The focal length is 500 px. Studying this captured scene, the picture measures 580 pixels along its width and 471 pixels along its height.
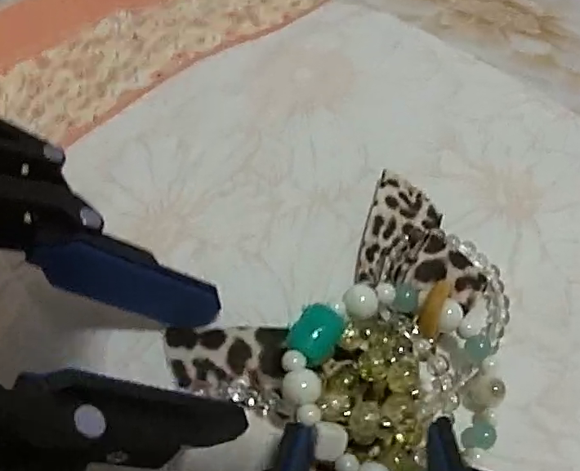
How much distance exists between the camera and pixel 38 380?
89 mm

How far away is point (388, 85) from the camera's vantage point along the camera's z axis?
0.222 m

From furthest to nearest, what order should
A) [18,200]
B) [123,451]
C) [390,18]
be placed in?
1. [390,18]
2. [18,200]
3. [123,451]

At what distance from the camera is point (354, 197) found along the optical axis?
0.595 feet

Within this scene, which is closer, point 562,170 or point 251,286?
point 251,286

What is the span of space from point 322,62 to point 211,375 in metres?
0.162

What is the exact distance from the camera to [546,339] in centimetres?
13.7

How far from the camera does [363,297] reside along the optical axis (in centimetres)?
13.2

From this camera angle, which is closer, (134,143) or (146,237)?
(146,237)

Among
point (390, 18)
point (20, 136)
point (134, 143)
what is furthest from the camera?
point (390, 18)

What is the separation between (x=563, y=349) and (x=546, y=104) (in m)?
0.136

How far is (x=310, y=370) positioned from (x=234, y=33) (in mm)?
203

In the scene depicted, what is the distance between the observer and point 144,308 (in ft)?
0.462

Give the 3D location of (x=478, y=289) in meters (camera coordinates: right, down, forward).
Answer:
(0.058, 0.016, 0.145)

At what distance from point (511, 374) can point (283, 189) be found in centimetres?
10.3

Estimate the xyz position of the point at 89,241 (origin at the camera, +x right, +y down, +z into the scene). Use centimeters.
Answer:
(-5.4, 0.0, 12.7)

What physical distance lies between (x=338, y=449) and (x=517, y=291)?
8.0 centimetres

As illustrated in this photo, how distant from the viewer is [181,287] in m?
0.142

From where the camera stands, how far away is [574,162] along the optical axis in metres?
0.189

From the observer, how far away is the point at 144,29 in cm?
27.7

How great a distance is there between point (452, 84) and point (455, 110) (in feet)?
0.067

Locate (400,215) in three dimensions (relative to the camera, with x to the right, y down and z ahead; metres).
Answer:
(0.039, -0.007, 0.173)
